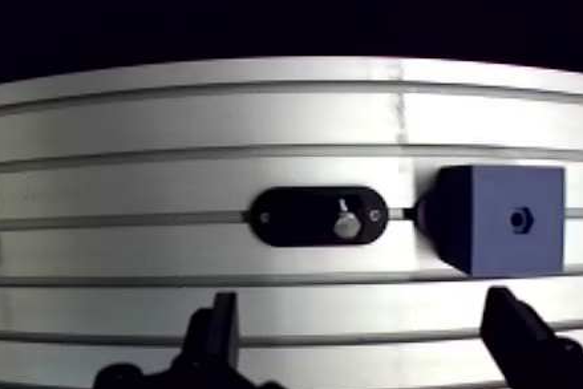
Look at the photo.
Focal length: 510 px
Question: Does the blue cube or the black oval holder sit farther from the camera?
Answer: black oval holder

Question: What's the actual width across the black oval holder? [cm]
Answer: 4.5

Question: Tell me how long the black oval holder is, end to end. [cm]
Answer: 10.9

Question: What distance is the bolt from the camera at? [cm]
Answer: 33.8

